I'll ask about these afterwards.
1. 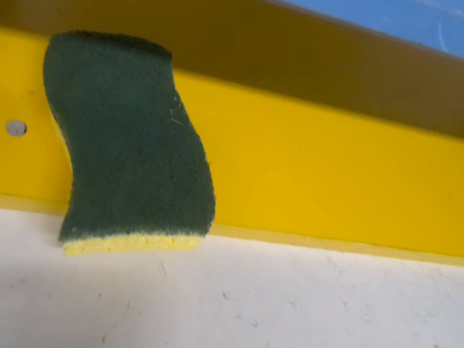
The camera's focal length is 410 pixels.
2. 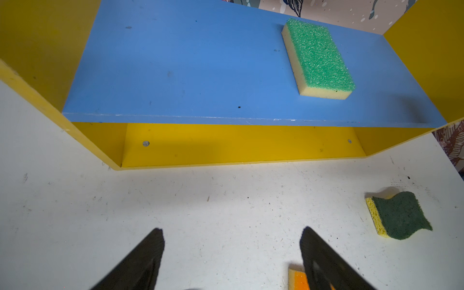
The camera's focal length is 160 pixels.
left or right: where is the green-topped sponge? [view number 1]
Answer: left
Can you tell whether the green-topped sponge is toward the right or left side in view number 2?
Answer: right
